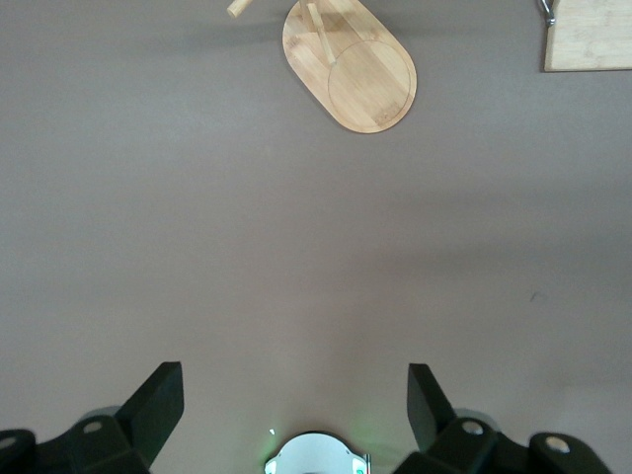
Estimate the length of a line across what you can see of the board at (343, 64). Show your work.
True span ≈ 13.6 cm
Edge pixels: (312, 92), (386, 28)
Span in pixels = √((386 - 312)² + (92 - 28)²) = 98 px
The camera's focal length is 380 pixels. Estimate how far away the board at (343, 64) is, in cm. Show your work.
Depth = focal length · true span / span in pixels = 380 · 13.6 / 98 = 52.7 cm
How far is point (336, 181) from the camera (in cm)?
59.8
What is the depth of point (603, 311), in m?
0.638
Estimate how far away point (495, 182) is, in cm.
59.3
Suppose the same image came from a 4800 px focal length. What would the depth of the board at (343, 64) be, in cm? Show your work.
Depth = focal length · true span / span in pixels = 4800 · 13.6 / 98 = 666.1 cm
